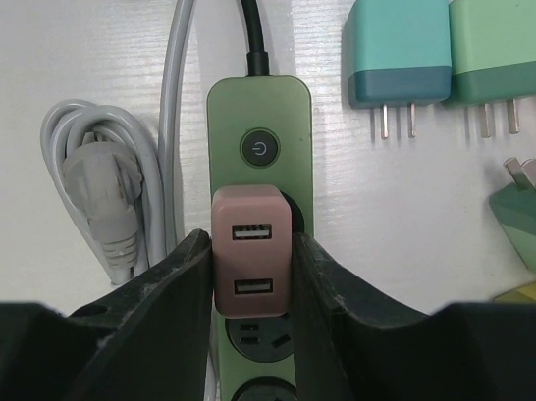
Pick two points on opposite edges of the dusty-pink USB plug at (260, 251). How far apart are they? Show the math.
True span ≈ 2.5 cm
Edges: (213, 251), (291, 251)
Span in the image = 291 − 213 = 78 px
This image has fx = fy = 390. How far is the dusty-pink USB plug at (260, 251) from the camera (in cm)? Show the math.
Depth = focal length × true span ÷ span in the image = 390 × 2.5 ÷ 78 = 12.5 cm
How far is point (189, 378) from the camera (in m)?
0.10
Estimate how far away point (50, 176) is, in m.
0.20
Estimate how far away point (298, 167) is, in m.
0.17
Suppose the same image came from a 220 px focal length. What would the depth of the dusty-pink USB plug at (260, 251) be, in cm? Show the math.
Depth = focal length × true span ÷ span in the image = 220 × 2.5 ÷ 78 = 7.1 cm
